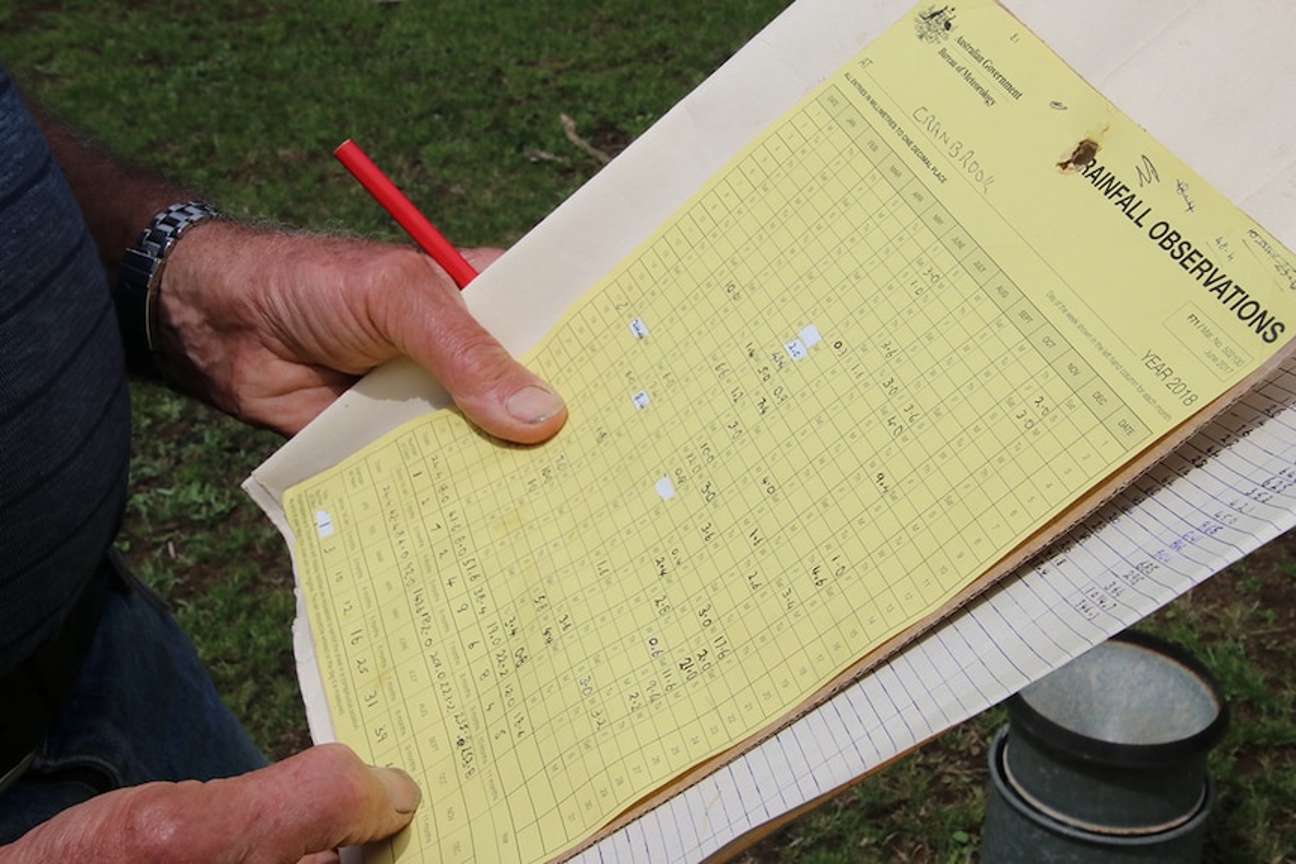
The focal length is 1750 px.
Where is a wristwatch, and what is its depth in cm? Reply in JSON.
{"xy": [149, 280], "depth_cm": 68.7}
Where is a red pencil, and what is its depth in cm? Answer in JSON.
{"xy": [405, 212], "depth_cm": 65.6}
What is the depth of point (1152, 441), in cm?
49.1
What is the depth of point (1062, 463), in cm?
49.9
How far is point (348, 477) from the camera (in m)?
0.630
